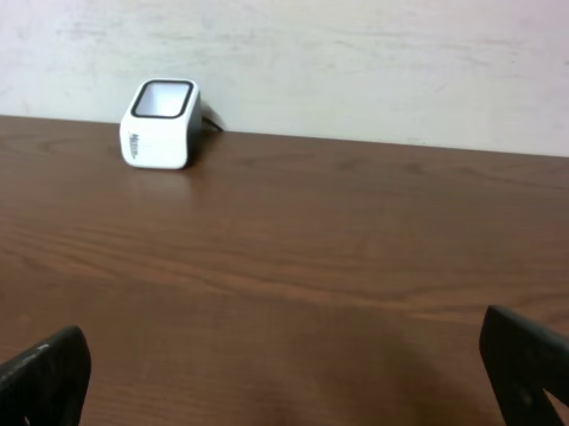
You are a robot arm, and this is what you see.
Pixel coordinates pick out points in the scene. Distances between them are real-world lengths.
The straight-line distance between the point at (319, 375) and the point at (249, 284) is 0.099 metres.
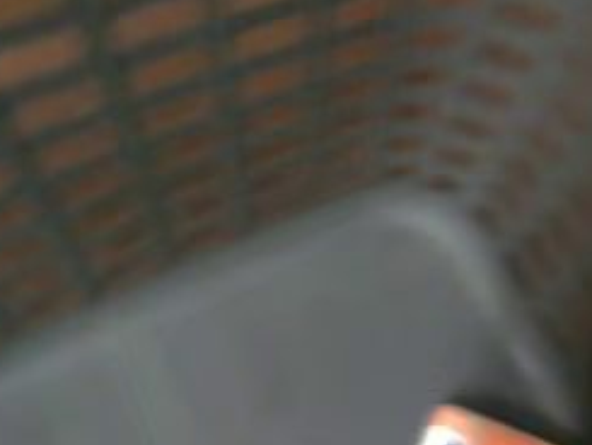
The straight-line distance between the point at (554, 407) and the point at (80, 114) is 0.245 metres.
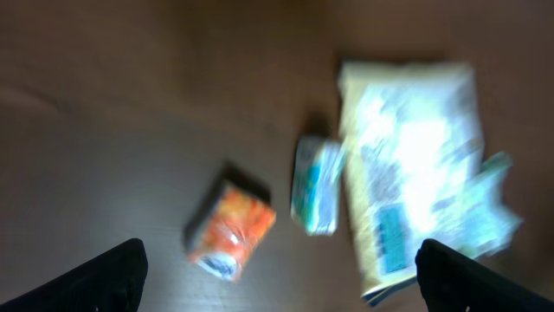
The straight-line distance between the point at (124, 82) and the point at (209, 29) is 0.082 metres.
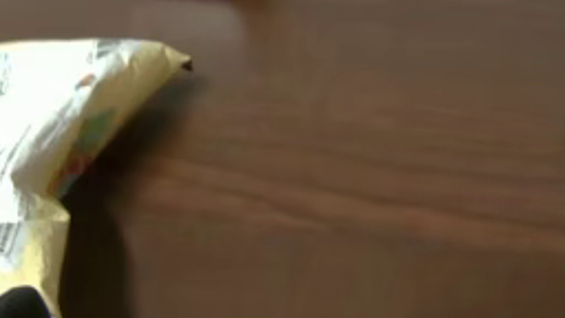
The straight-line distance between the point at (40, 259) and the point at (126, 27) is 0.245 metres.
